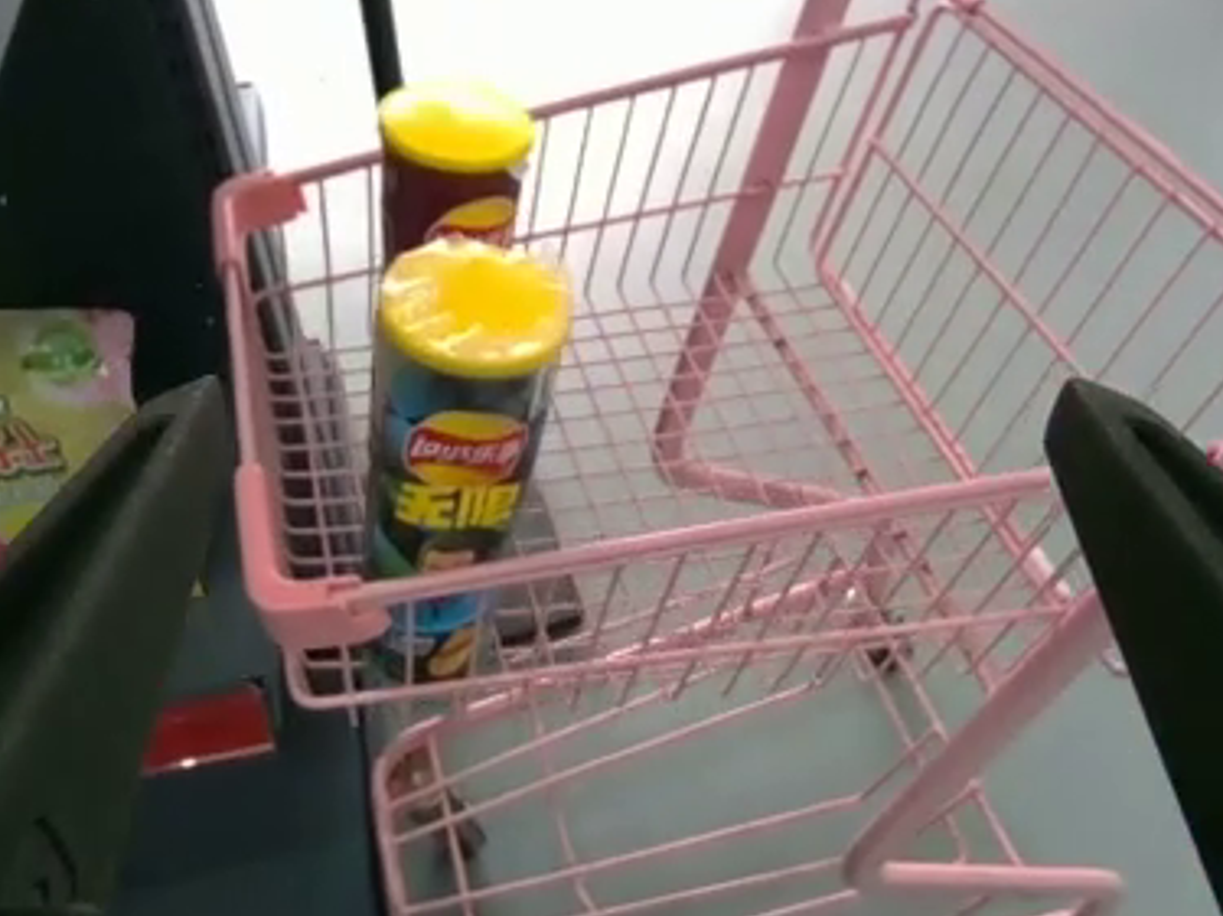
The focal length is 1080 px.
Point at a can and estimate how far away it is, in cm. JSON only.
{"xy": [458, 128], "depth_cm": 47.4}
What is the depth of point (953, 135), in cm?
202.2
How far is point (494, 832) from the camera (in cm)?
108.2
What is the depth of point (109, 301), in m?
0.763
